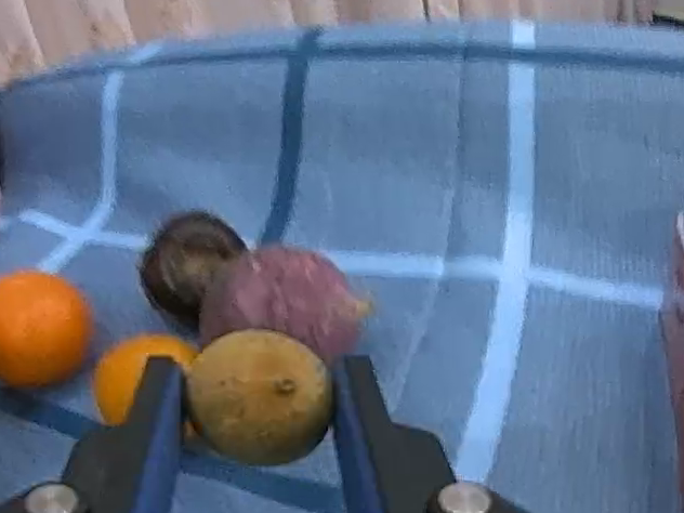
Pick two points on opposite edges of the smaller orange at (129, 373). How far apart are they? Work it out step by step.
True size ≈ 3.2 cm
Edges: (96, 402), (173, 336)
Size in pixels = √((173 − 96)² + (402 − 336)²) = 101 px
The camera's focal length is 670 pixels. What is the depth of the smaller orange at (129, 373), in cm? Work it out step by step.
Distance from the camera = focal length × true size / size in pixels = 670 × 3.2 / 101 = 21.2 cm
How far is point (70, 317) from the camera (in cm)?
23.2
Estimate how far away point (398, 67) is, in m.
0.287
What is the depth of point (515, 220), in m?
0.251
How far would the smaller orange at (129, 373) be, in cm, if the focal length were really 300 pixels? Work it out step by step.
Distance from the camera = focal length × true size / size in pixels = 300 × 3.2 / 101 = 9.5 cm
